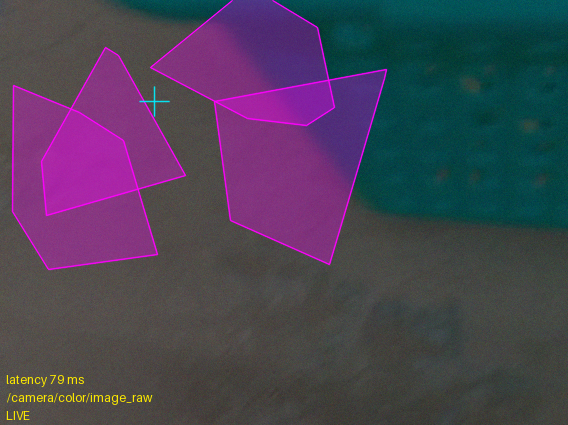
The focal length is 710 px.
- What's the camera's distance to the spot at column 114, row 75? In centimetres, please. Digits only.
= 27.4
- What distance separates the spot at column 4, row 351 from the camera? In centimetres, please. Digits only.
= 20.7
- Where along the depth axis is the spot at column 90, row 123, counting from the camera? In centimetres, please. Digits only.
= 26.0
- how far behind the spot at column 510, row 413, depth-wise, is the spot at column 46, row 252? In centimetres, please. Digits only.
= 6.2
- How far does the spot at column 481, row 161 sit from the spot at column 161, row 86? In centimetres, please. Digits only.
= 14.2
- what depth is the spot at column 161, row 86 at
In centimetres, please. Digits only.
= 26.3
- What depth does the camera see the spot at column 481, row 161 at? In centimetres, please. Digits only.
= 15.7
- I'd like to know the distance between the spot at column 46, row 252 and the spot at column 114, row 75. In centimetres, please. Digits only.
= 8.1
